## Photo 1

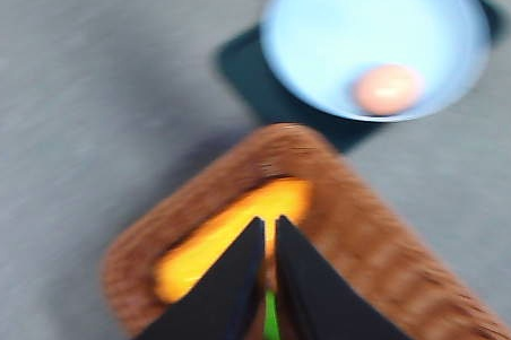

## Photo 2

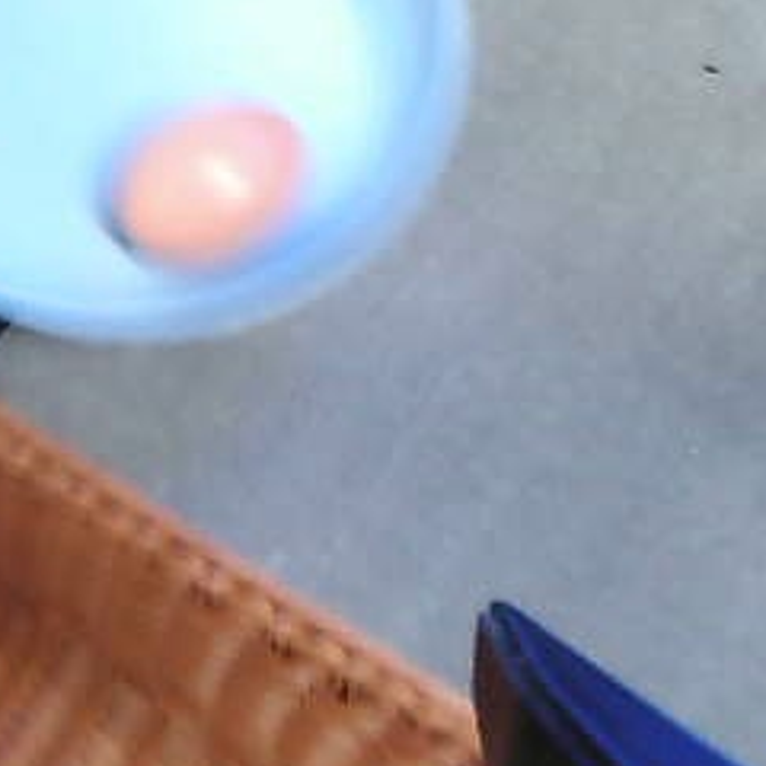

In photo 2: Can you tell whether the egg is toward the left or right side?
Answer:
Left.
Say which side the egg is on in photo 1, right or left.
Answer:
Right.
